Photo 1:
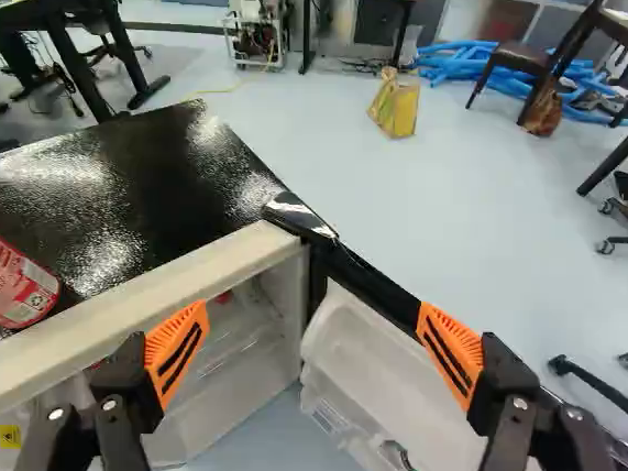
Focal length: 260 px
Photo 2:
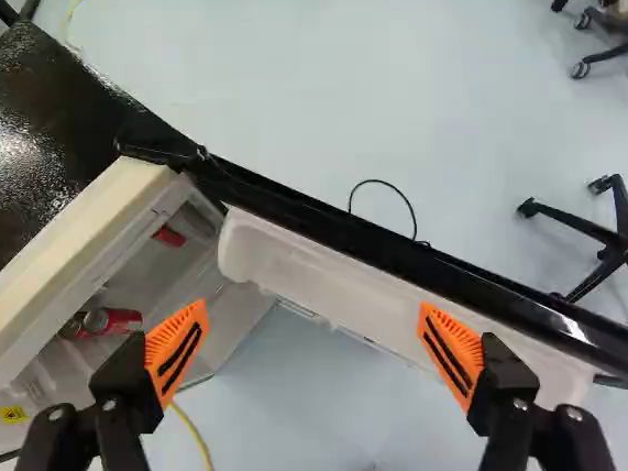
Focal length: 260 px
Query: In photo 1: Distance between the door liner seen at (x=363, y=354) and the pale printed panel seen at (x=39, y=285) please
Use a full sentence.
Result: The Euclidean distance from the door liner seen at (x=363, y=354) to the pale printed panel seen at (x=39, y=285) measures 0.363 m.
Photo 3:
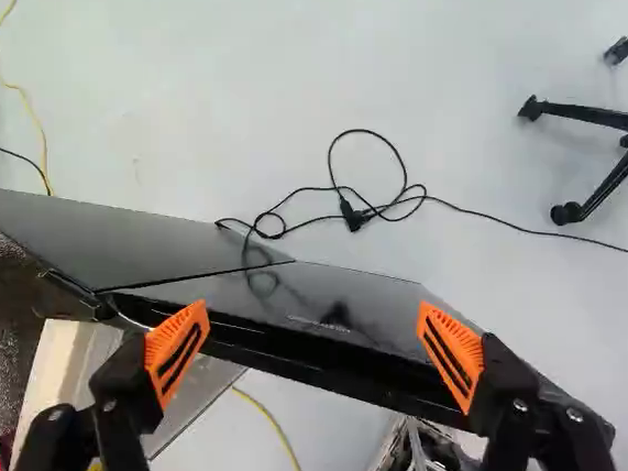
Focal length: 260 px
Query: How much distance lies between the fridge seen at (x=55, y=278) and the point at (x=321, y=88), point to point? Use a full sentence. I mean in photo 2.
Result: A string stretched from the fridge seen at (x=55, y=278) to the point at (x=321, y=88) would measure 1.392 m.
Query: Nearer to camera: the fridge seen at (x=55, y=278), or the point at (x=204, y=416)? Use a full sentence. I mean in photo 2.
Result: Between the fridge seen at (x=55, y=278) and the point at (x=204, y=416), the one more in the foreground is the fridge seen at (x=55, y=278).
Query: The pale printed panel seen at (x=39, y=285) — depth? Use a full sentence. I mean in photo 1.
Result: Measured from the camera, the pale printed panel seen at (x=39, y=285) is 0.238 m away.
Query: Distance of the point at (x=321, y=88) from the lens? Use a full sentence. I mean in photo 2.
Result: Along the camera's viewing axis, the point at (x=321, y=88) is 1.361 m out.
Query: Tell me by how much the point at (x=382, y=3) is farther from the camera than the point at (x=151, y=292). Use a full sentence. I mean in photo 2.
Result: The additional distance from the camera to the point at (x=382, y=3), beyond the point at (x=151, y=292), is 0.895 m.
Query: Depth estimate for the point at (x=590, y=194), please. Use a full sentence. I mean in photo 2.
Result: The estimated depth of the point at (x=590, y=194) from the camera is 1.093 m.
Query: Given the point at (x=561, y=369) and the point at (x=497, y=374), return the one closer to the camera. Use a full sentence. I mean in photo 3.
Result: Between the point at (x=561, y=369) and the point at (x=497, y=374), the one more in the foreground is the point at (x=497, y=374).
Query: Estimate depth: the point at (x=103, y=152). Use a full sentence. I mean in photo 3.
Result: In camera coordinates, the point at (x=103, y=152) has a depth of 1.321 m.
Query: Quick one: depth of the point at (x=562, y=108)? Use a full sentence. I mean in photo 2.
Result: The point at (x=562, y=108) is at a depth of 1.247 m.
